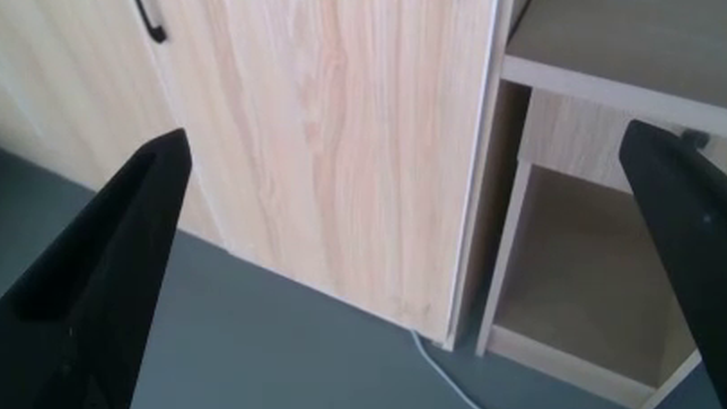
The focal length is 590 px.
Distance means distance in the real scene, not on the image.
Next, the distance between the spot at pixel column 584, row 97 and the spot at pixel column 519, row 386. Answer in a sentence.
Answer: Measured in 3D, the distance from the spot at pixel column 584, row 97 to the spot at pixel column 519, row 386 is 64.7 centimeters.
Next, the distance between the spot at pixel column 390, row 52 and the spot at pixel column 539, row 388. Answer in a sentence.
Answer: Measured in 3D, the distance from the spot at pixel column 390, row 52 to the spot at pixel column 539, row 388 is 69.1 centimeters.
Next, the distance between the spot at pixel column 429, row 51 and the spot at pixel column 699, row 9. Answer in a sentence.
Answer: Measured in 3D, the distance from the spot at pixel column 429, row 51 to the spot at pixel column 699, row 9 is 24.8 centimeters.
quick q: the spot at pixel column 584, row 97 under 36 centimeters from the cam?
Answer: no
Out of the spot at pixel column 390, row 52 and the spot at pixel column 291, row 278, which one is the farther away? Answer in a sentence.
Answer: Comparing how far the spot at pixel column 390, row 52 and the spot at pixel column 291, row 278 are from the camera, the farther is the spot at pixel column 291, row 278.
Give me the depth of the spot at pixel column 699, row 9. Answer in a sentence.
Answer: In camera coordinates, the spot at pixel column 699, row 9 has a depth of 52.9 centimeters.
